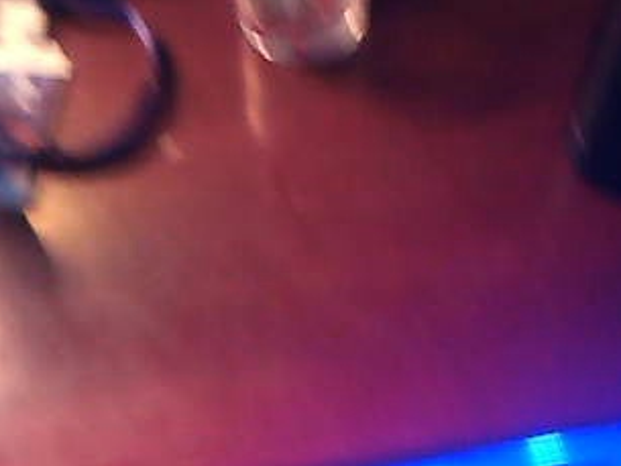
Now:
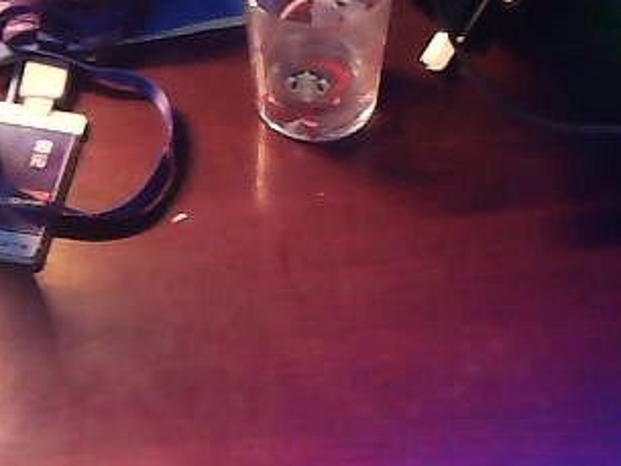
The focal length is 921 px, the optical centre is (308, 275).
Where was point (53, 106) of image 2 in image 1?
[32, 45]
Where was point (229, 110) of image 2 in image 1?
[213, 36]
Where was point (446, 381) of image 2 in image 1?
[455, 295]
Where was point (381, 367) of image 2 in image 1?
[388, 286]
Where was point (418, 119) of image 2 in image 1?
[412, 31]
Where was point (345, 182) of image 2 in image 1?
[338, 100]
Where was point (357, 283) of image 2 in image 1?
[357, 203]
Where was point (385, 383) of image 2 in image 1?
[393, 302]
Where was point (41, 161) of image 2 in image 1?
[25, 103]
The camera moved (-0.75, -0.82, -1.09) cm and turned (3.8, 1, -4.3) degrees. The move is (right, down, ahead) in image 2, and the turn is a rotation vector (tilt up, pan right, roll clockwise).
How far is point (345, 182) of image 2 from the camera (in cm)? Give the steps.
In image 1: (338, 100)
Lens distortion: small
Corrected for the turn = (338, 100) rotated by (-3.8, -1, 4.3) degrees = (332, 165)
Disparity in y = 165 − 182 = -17 px
Pixels from centre = 165 − 275 = -110 px
Depth = (focal length × move down − pixels from centre × move ahead) ÷ disparity = (921 × (-0.82) − (-110) × (-1.09)) ÷ (-17) = (-755.22 − 119.9) ÷ (-17) = -875.12 ÷ (-17) = 51.5 cm
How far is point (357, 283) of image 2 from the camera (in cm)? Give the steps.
In image 1: (357, 203)
Lens distortion: small
Corrected for the turn = (357, 203) rotated by (-3.8, -1, 4.3) degrees = (344, 267)
Disparity in y = 267 − 283 = -16 px
Pixels from centre = 267 − 275 = -8 px
Depth = (focal length × move down − pixels from centre × move ahead) ÷ disparity = (921 × (-0.82) − (-8) × (-1.09)) ÷ (-16) = (-755.22 − 8.72) ÷ (-16) = -763.94 ÷ (-16) = 47.7 cm
